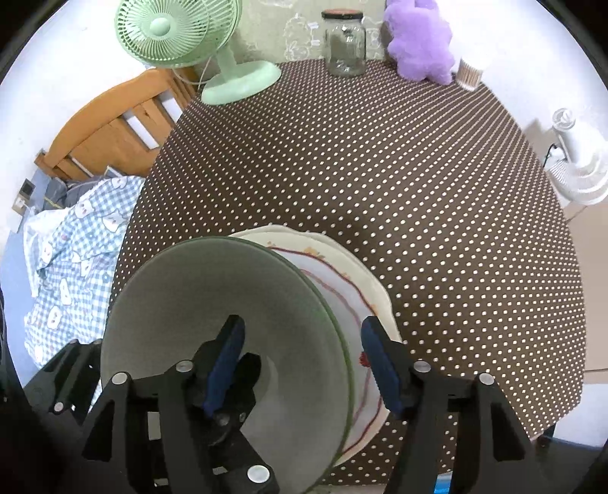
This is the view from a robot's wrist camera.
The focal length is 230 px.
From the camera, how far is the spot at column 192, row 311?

around 12.0 centimetres

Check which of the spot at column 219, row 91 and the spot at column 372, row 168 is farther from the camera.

the spot at column 219, row 91

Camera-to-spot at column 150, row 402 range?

around 6.1 centimetres

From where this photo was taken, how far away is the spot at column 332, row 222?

around 23.5 centimetres

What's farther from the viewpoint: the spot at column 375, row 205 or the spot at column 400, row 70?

the spot at column 400, row 70

